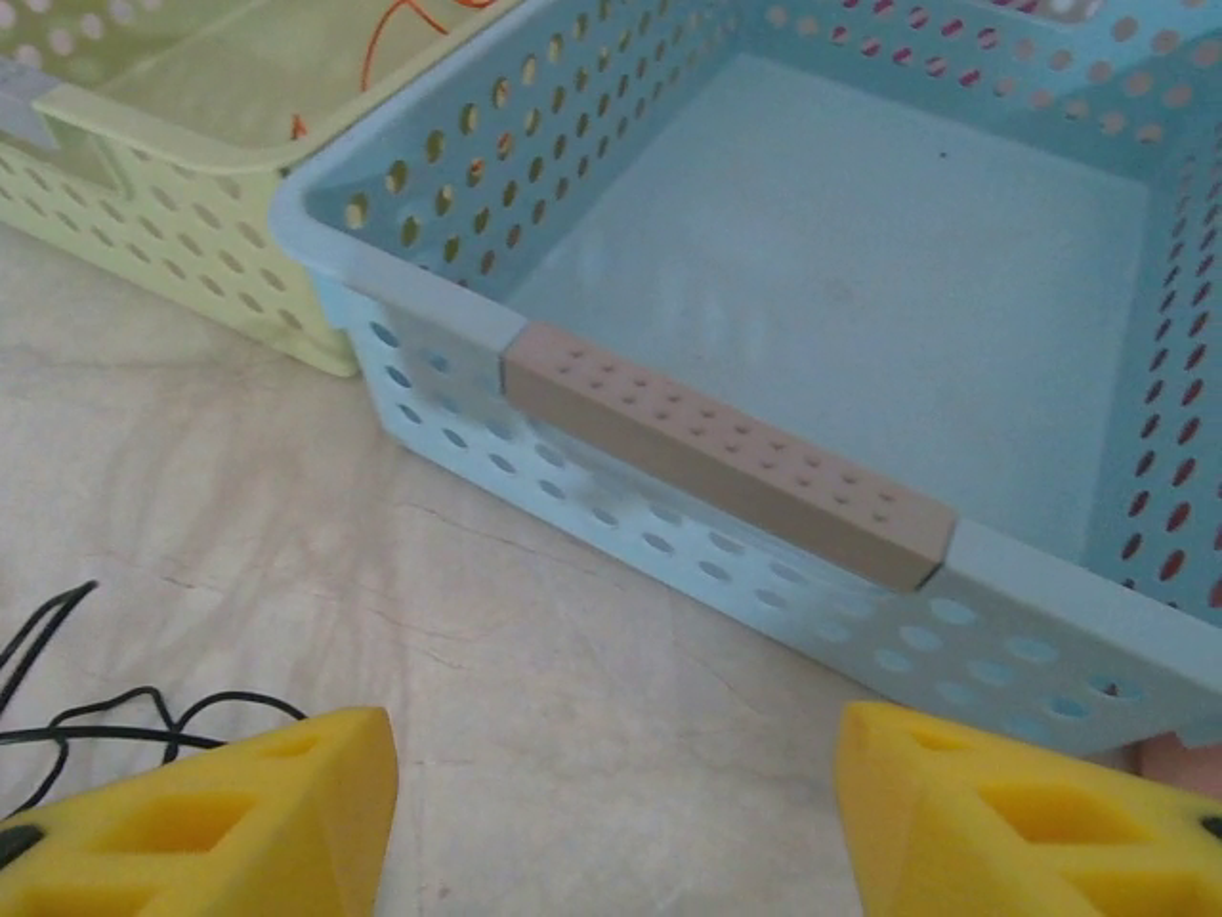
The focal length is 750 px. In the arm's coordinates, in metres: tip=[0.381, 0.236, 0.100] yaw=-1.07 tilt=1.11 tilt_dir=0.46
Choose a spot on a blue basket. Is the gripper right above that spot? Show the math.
Blue basket: at (726, 451)
Where the gripper would land: (584, 862)
Offset right in the picture ≈ 0.019 m
Offset up in the picture ≈ 0.048 m
Picture right, in the arm's axes = (cos(yaw), sin(yaw)) = (cos(-1.07), sin(-1.07)) = (0.480, -0.877)
Picture up, in the arm's axes = (-sin(yaw), cos(yaw)) = (0.877, 0.480)
Move = offset right · picture right + offset up · picture up = 0.019 · (0.480, -0.877) + 0.048 · (0.877, 0.480) = (0.051, 0.006) m
Goal = tip + move = (0.381, 0.236) + (0.051, 0.006) = (0.432, 0.242) m
Length of the move = √(0.051² + 0.006²) = 0.051 m
Lined up (within 0.02 m)? 0.051 ≥ 0.02, so no
